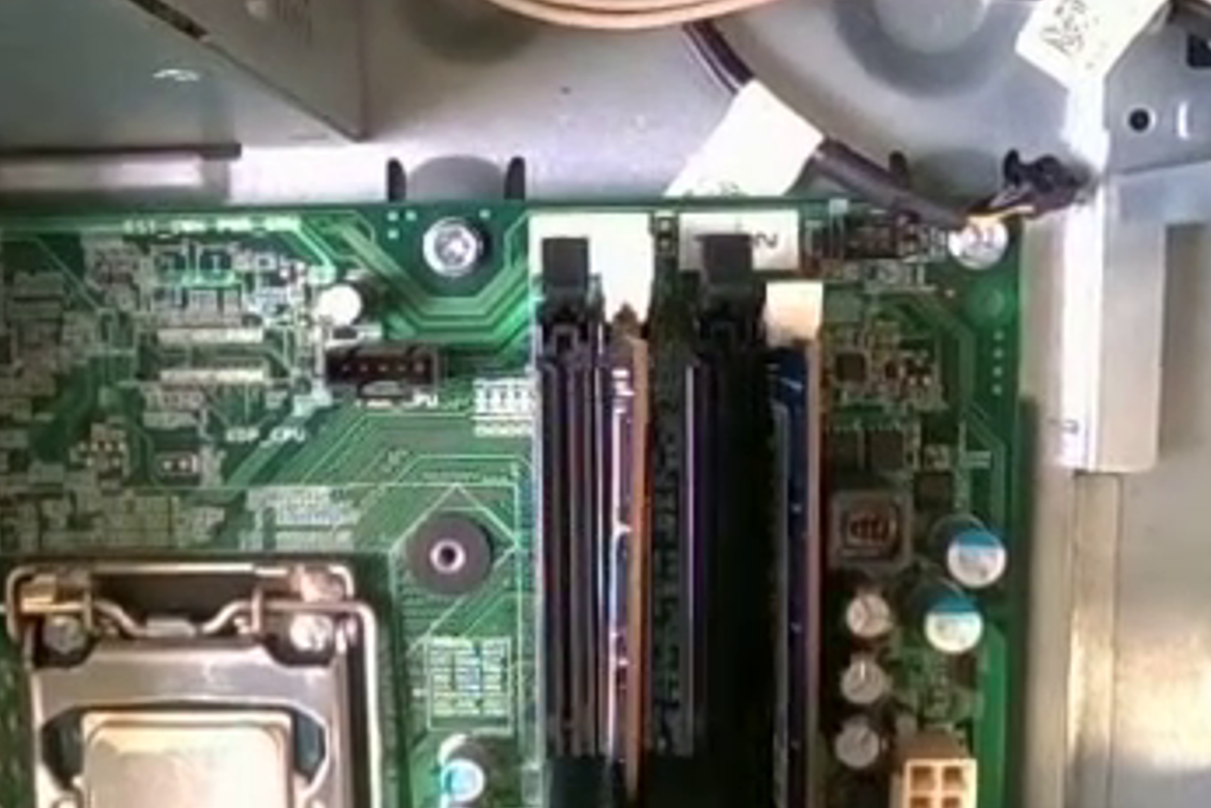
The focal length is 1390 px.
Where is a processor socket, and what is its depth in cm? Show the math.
Location: (208, 694)
Opposite edges: (38, 780), (372, 742)
Span in the image = sqrt((372 - 38)^2 + (780 - 742)^2) = 336 px
Actual span: about 4.9 cm
Depth = focal length * actual span / span in the image = 1390 * 4.9 / 336 = 20.3 cm
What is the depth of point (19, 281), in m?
0.20
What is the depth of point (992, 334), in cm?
19.3
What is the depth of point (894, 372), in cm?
19.3
